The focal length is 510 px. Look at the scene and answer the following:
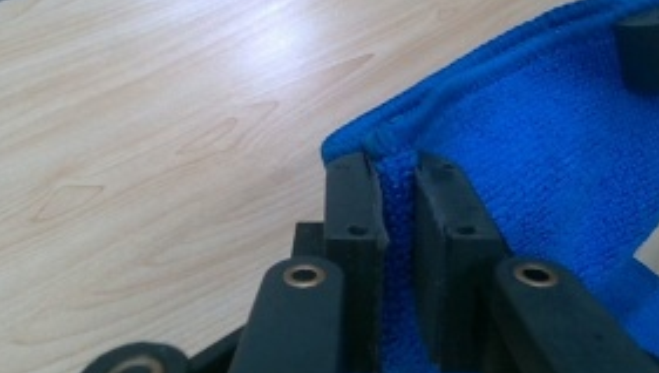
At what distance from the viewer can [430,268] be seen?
0.263 ft

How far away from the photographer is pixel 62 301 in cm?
20.4

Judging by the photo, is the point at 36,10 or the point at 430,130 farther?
the point at 36,10

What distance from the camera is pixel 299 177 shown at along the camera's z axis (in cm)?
24.8

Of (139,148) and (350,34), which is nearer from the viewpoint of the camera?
(139,148)

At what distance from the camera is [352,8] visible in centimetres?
34.2

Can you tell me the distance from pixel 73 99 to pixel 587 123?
25.1cm

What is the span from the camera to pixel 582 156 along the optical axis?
0.137m

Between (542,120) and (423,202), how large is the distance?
58 mm

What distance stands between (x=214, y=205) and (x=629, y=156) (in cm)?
16.7

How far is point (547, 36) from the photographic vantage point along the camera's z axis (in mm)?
136

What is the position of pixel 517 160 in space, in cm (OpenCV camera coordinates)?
(4.2, -0.6, 11.2)

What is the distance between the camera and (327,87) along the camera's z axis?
0.290 meters

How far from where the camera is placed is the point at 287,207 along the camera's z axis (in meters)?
0.236

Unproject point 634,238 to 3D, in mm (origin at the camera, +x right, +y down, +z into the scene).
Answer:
(86, 15, 141)

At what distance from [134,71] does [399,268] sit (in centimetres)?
24.8

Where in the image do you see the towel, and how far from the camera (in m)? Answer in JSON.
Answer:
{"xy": [545, 141], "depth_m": 0.124}

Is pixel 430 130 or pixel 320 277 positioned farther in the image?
pixel 430 130
